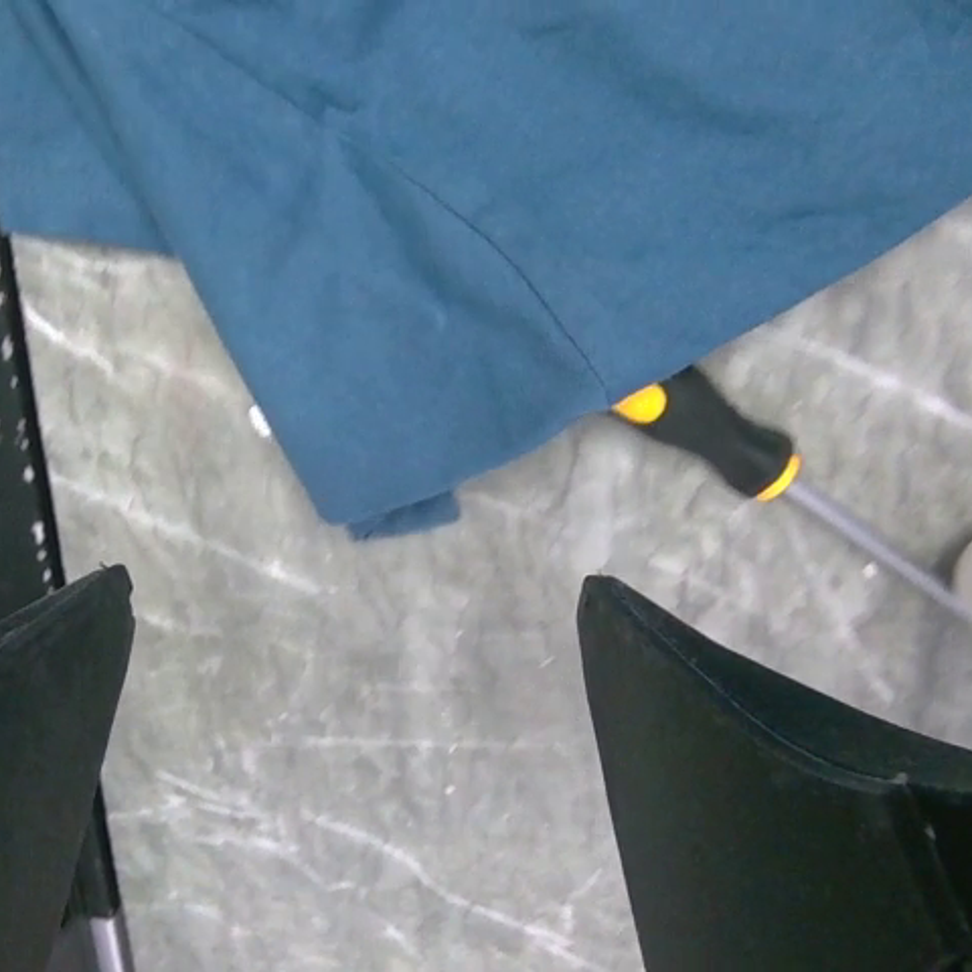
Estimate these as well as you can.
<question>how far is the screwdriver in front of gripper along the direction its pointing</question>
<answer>About 83 mm</answer>
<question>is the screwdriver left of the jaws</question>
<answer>No</answer>
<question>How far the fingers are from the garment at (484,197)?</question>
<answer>About 106 mm</answer>
